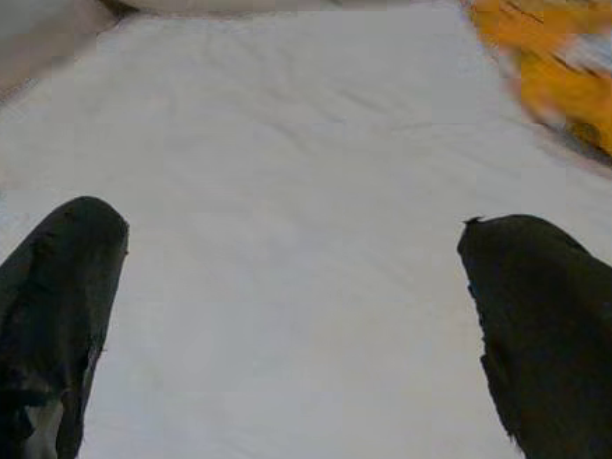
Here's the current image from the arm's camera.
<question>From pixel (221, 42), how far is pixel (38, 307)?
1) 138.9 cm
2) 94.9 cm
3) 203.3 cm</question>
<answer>2) 94.9 cm</answer>
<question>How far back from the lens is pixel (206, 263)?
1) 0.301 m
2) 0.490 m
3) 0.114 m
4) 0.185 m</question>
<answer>2) 0.490 m</answer>
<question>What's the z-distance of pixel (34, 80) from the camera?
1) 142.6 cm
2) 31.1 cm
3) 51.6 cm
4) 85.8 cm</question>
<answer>4) 85.8 cm</answer>
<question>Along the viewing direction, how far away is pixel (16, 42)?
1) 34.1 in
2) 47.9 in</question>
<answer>1) 34.1 in</answer>
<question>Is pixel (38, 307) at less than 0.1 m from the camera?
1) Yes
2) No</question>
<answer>1) Yes</answer>
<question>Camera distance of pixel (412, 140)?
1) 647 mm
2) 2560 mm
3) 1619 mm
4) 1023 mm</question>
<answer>1) 647 mm</answer>
